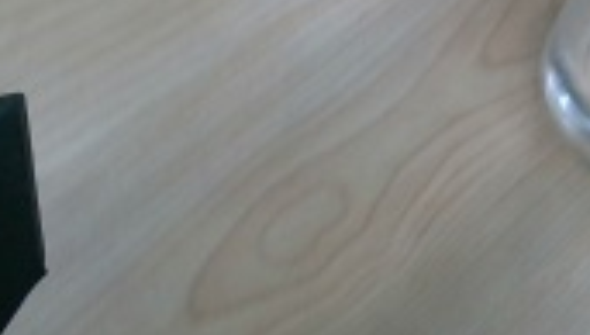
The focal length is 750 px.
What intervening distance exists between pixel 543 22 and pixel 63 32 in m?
0.13

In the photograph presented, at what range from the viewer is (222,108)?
0.614 ft

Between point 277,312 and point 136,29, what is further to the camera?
point 136,29

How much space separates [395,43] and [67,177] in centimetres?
8.9

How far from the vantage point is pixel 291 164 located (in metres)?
0.18

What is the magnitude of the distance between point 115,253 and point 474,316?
0.269 ft

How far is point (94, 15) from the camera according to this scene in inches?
7.67

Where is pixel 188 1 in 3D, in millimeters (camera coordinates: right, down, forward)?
(-28, -44, 198)

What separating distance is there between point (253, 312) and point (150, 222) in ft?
0.10

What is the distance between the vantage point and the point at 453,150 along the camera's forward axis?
0.19 metres

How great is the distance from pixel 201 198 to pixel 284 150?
2.3 cm

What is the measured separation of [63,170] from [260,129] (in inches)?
1.85

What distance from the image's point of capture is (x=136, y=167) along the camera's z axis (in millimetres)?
180

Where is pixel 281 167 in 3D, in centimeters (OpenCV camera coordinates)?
(-0.3, 0.0, 18.2)

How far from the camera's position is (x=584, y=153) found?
0.19 m

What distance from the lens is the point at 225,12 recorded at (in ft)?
0.65

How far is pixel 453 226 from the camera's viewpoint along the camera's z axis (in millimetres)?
179

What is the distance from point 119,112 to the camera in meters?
0.18

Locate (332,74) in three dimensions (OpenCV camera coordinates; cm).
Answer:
(1.0, -2.4, 19.3)

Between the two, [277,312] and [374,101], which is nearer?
[277,312]
